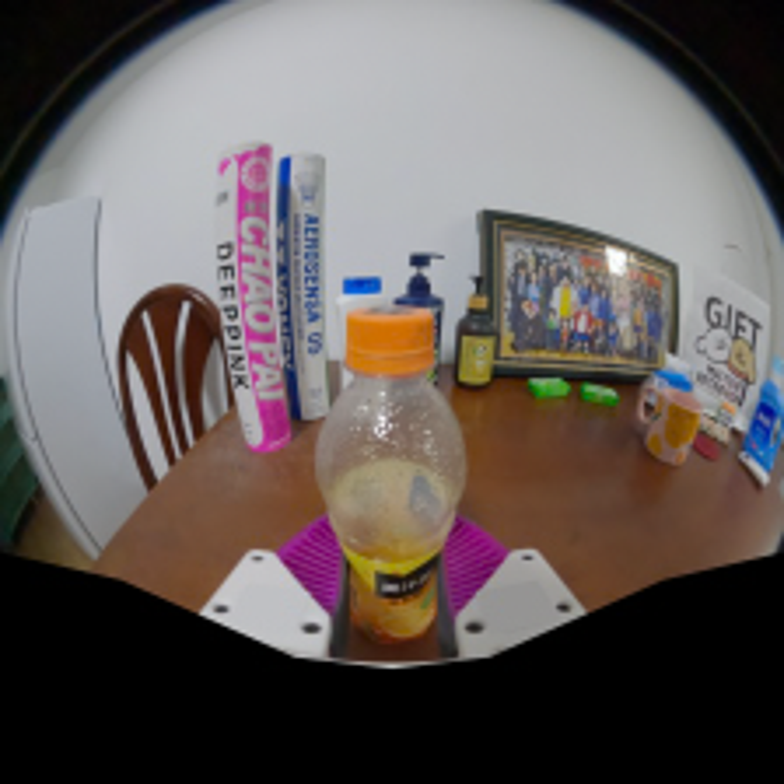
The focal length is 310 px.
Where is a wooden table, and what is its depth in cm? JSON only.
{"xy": [579, 474], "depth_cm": 33.0}
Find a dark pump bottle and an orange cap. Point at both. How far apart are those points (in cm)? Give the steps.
Dark pump bottle: at (421, 299), depth ~ 45.5 cm
Orange cap: at (386, 341), depth ~ 8.2 cm
Offset across the image ~ 13.4 cm
Depth offset = 45.5 - 8.2 = 37.3 cm
Distance = sqrt(offset across the image**2 + depth offset**2) = sqrt(13.4**2 + 37.3**2) = 39.6 cm
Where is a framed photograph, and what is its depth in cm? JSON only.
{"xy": [579, 292], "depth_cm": 56.9}
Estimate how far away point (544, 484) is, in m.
0.320
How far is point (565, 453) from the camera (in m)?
0.374
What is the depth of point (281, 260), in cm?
36.5
